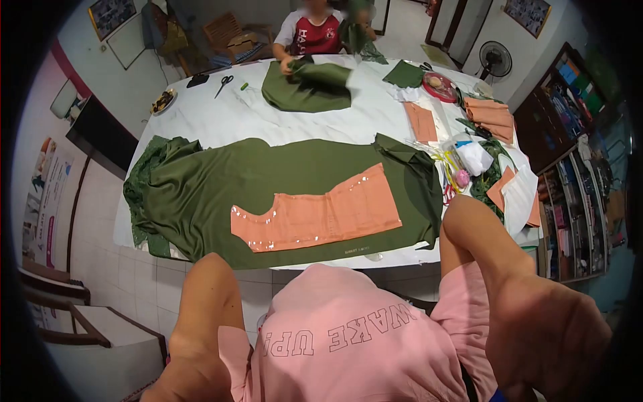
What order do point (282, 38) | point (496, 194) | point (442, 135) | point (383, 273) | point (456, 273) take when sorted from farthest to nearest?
point (383, 273) > point (282, 38) > point (442, 135) > point (496, 194) > point (456, 273)

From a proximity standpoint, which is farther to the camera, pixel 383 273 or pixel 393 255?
pixel 383 273

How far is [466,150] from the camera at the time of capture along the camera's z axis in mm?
725

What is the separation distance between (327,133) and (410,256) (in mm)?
586

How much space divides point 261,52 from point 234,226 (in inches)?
74.16

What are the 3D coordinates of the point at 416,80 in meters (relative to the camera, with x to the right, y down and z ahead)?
(0.518, -0.701, 0.959)

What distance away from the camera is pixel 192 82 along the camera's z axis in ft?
3.251

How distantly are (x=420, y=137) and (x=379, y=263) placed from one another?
0.572m

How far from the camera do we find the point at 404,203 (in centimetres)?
72.4

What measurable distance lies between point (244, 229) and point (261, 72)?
2.961 feet

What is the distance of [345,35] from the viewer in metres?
0.822

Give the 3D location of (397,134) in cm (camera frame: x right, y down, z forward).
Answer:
(30.8, -29.1, 82.3)

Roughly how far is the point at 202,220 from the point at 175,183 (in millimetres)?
210

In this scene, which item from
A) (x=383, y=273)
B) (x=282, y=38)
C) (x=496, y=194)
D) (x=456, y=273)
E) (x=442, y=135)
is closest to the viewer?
(x=456, y=273)

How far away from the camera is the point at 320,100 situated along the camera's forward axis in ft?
2.947

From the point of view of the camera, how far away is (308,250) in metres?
0.667

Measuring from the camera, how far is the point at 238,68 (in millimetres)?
1015

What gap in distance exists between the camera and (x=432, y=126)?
0.835 metres

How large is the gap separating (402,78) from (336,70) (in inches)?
16.74

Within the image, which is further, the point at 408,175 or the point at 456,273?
the point at 408,175

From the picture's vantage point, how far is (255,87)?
0.944 metres

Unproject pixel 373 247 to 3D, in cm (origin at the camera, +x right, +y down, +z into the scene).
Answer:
(15.9, 15.7, 67.4)

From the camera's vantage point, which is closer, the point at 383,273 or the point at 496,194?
the point at 496,194
